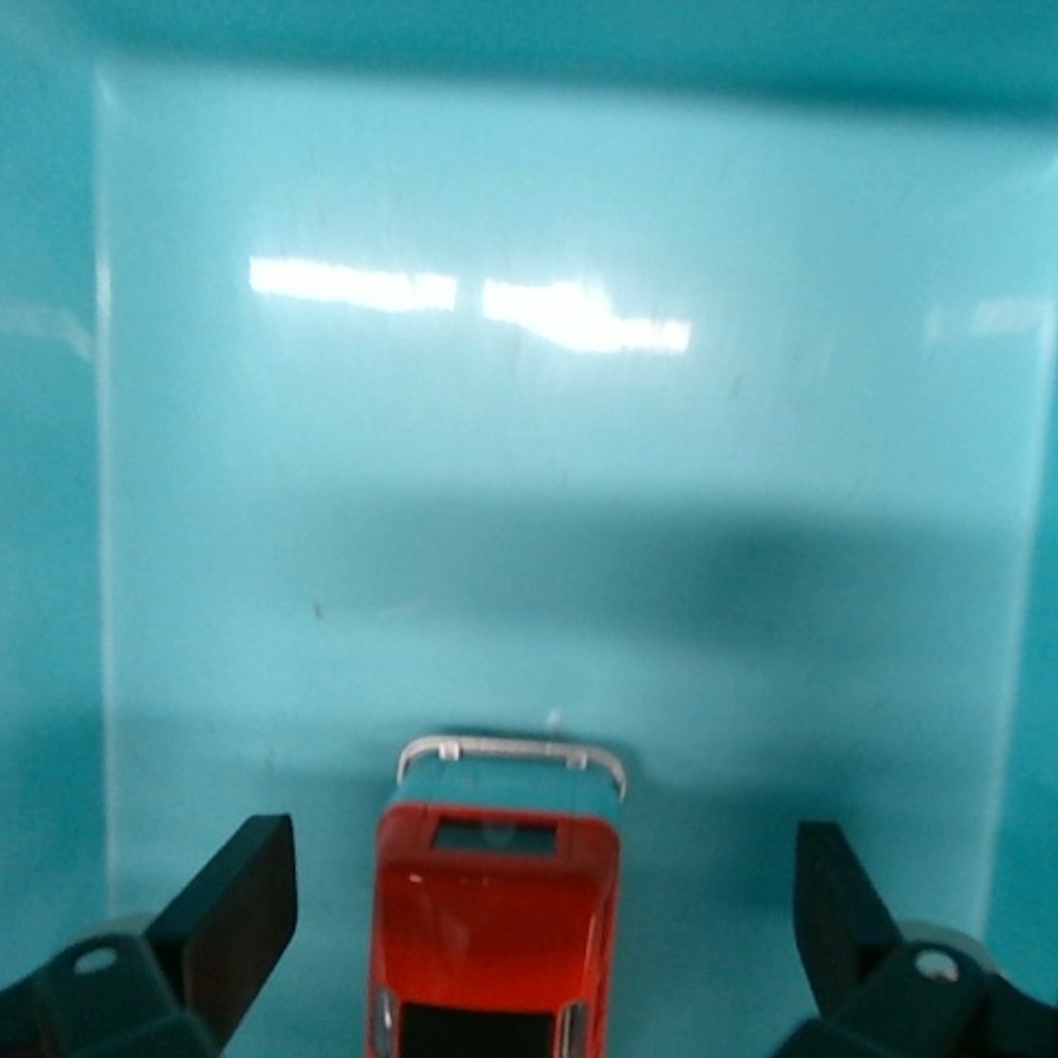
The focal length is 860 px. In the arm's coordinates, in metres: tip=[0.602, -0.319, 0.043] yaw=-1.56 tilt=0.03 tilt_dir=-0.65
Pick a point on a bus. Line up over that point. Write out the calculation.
Bus: pixel (494, 909)
Going straight down, the gripper lands at: (553, 842)
Offset right in the image ≈ -0.010 m
Offset up in the image ≈ -0.006 m
Image right, in the arm's axes = (cos(yaw), sin(yaw)) = (cos(-1.56), sin(-1.56)) = (0.011, -1.000)
Image up, in the arm's axes = (-sin(yaw), cos(yaw)) = (1.000, 0.011)
Move = offset right · image right + offset up · image up = -0.010 · (0.011, -1.000) + (-0.006) · (1.000, 0.011) = (-0.006, 0.010) m
Target = tip + move = (0.602, -0.319) + (-0.006, 0.010) = (0.596, -0.309) m
Distance to move = √((-0.006)² + 0.010²) = 0.012 m
Lined up to begin with (within 0.02 m)? 0.012 < 0.02, so yes
